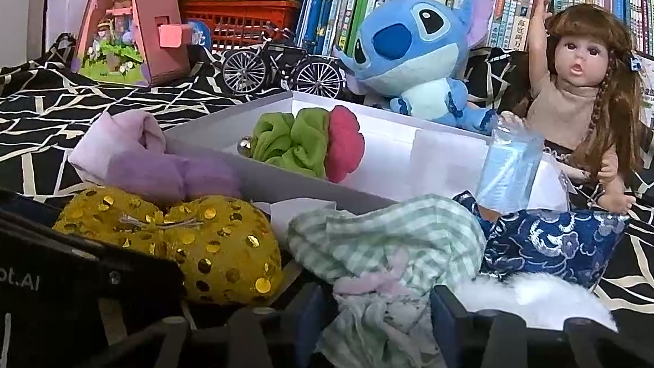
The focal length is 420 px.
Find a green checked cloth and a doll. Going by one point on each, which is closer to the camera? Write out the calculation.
Green checked cloth: pixel (440, 237), depth ~ 14.8 cm
Doll: pixel (582, 79), depth ~ 41.8 cm
Compare the depths: 14.8 < 41.8
Answer: green checked cloth
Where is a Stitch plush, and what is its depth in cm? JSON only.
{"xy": [410, 51], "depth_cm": 45.1}
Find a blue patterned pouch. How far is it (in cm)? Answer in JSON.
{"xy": [567, 244], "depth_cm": 17.5}
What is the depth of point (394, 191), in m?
0.315
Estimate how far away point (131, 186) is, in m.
0.184
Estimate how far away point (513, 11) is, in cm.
53.7
